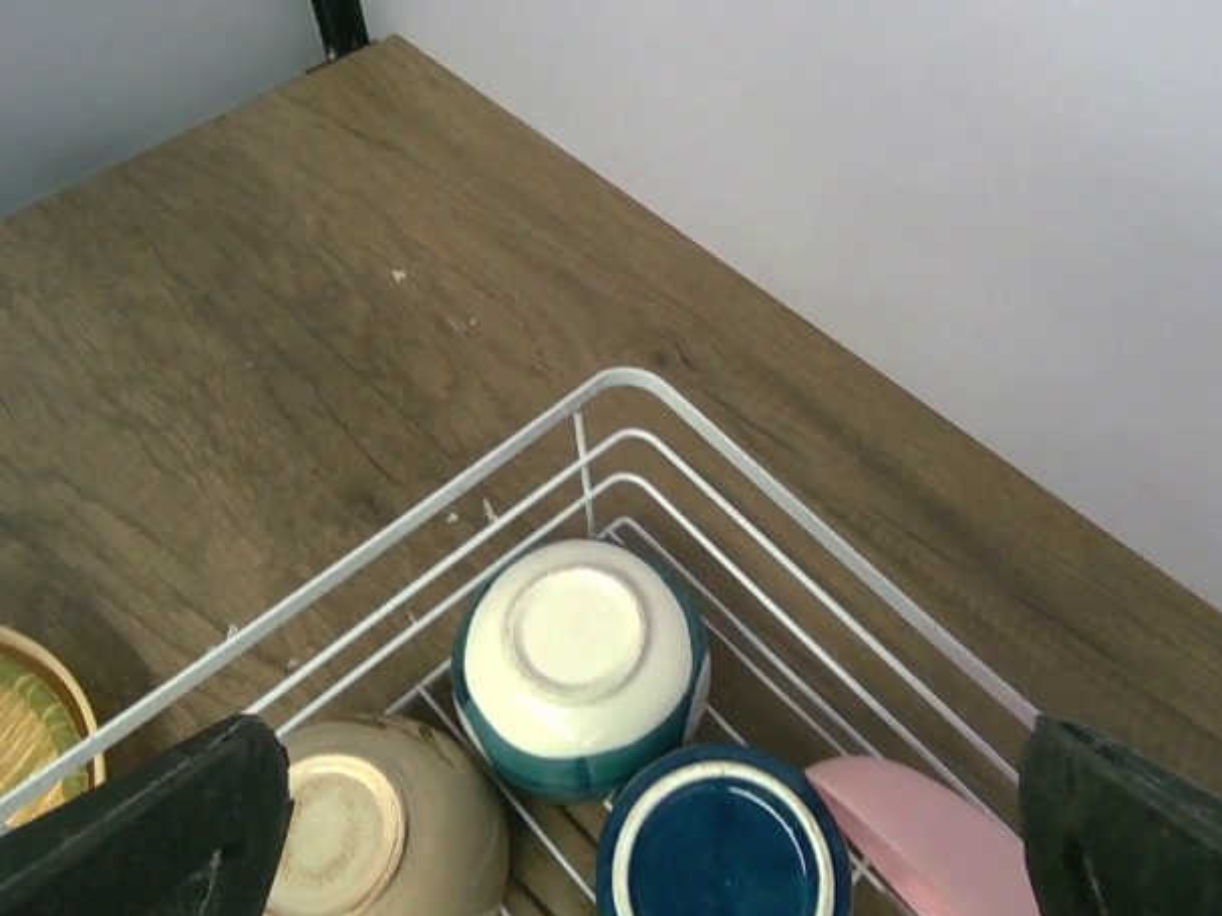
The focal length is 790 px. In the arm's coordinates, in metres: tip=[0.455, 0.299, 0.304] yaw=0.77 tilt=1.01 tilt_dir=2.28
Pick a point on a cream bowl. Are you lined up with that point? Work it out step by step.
Cream bowl: at (578, 655)
Going straight down, the gripper lands at: (598, 896)
Error right in the picture ≈ -0.011 m
Error up in the picture ≈ 0.085 m
Picture right, in the arm's axes = (cos(yaw), sin(yaw)) = (cos(0.77), sin(0.77)) = (0.718, 0.696)
Picture up, in the arm's axes = (-sin(yaw), cos(yaw)) = (-0.696, 0.718)
Move = error right × picture right + error up × picture up = -0.011 × (0.718, 0.696) + 0.085 × (-0.696, 0.718) = (-0.067, 0.053) m
Goal = tip + move = (0.455, 0.299) + (-0.067, 0.053) = (0.388, 0.352) m
Length of the move = √((-0.067)² + 0.053²) = 0.085 m
Lined up (within 0.02 m)? 0.085 ≥ 0.02, so no
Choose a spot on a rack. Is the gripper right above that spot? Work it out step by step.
Rack: at (816, 679)
Going straight down, the gripper lands at: (598, 896)
Error right in the picture ≈ 0.108 m
Error up in the picture ≈ 0.106 m
Picture right, in the arm's axes = (cos(yaw), sin(yaw)) = (cos(0.77), sin(0.77)) = (0.718, 0.696)
Picture up, in the arm's axes = (-sin(yaw), cos(yaw)) = (-0.696, 0.718)
Move = error right × picture right + error up × picture up = 0.108 × (0.718, 0.696) + 0.106 × (-0.696, 0.718) = (0.004, 0.151) m
Goal = tip + move = (0.455, 0.299) + (0.004, 0.151) = (0.459, 0.450) m
Length of the move = √(0.004² + 0.151²) = 0.151 m
Lined up (within 0.02 m)? 0.151 ≥ 0.02, so no
